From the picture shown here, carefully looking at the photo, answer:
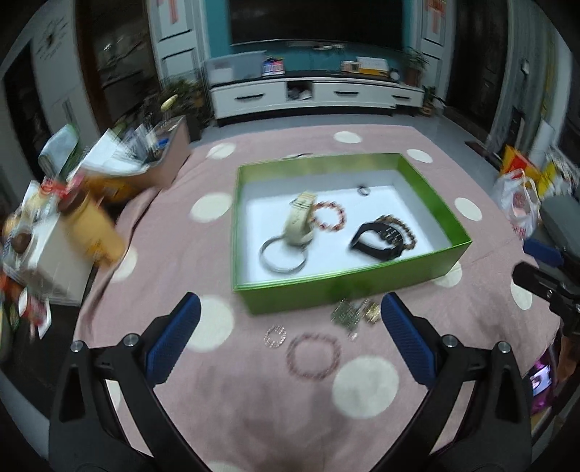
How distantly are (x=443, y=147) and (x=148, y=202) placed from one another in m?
2.035

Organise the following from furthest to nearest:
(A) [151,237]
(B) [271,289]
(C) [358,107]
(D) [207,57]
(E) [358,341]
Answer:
(C) [358,107] > (D) [207,57] > (A) [151,237] > (E) [358,341] > (B) [271,289]

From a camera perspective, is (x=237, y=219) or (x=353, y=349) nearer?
(x=353, y=349)

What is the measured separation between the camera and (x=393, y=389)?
0.171 meters

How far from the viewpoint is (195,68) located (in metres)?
1.465

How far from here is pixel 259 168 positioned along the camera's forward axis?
0.329m

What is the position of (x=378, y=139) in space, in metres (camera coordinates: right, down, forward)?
(0.237, -0.244, 0.530)

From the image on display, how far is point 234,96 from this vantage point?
151.8 centimetres

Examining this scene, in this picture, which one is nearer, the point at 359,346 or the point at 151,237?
the point at 359,346

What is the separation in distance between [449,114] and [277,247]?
3063 mm

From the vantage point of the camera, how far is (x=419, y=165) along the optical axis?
448 mm

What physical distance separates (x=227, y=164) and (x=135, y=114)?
344.4 cm

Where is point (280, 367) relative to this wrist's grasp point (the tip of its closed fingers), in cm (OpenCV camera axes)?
(-1.0, 10.8, 7.0)

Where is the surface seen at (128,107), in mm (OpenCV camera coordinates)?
(-2372, -1799, 2244)

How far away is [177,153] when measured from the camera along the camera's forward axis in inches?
17.43

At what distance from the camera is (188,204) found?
37.9cm

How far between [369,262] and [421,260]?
0.085 m

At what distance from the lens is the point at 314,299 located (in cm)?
22.5

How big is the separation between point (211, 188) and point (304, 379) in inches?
14.07

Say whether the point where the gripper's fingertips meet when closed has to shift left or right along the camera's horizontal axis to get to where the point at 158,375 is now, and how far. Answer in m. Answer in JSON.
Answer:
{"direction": "left", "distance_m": 0.047}

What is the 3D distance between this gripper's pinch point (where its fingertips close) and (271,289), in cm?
6.9

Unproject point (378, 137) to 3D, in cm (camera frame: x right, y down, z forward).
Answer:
(24.3, -25.4, 53.9)

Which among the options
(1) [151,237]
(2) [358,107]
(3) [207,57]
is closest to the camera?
(1) [151,237]

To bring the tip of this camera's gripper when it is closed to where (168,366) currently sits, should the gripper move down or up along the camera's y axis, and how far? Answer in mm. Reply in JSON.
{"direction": "down", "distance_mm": 19}

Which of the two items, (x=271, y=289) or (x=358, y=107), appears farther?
(x=358, y=107)

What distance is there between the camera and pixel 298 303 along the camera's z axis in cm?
22.6

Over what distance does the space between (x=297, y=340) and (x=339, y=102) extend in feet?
6.531
